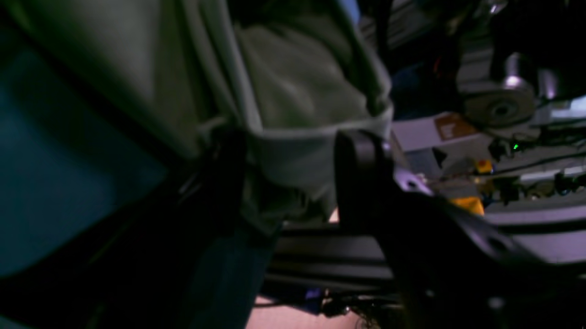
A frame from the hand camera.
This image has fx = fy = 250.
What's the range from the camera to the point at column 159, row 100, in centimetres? I'd say 11.7 centimetres.
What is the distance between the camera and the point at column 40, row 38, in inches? 3.8 inches or so.
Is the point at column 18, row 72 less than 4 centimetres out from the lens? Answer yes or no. No
